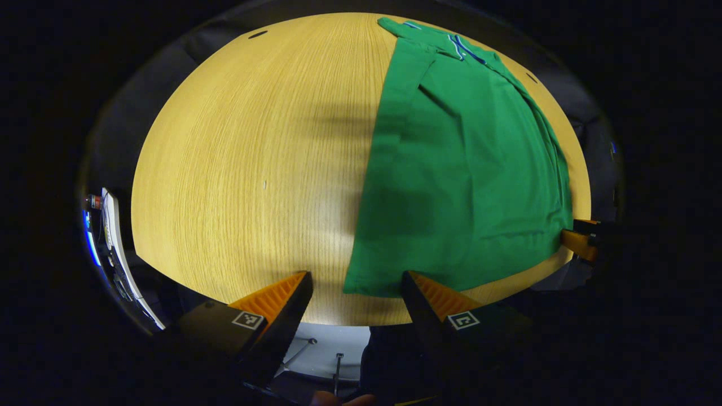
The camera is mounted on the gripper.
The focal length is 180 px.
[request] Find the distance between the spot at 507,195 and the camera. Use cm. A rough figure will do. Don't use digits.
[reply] twelve centimetres
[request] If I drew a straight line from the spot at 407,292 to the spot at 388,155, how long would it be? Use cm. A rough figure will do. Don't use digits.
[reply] eleven centimetres
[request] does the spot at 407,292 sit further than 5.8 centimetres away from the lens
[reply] yep
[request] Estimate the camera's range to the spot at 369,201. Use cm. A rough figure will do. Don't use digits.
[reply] twelve centimetres
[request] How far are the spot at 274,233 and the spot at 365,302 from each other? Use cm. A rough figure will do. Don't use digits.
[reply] nine centimetres
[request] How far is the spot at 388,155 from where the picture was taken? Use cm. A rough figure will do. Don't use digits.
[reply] thirteen centimetres
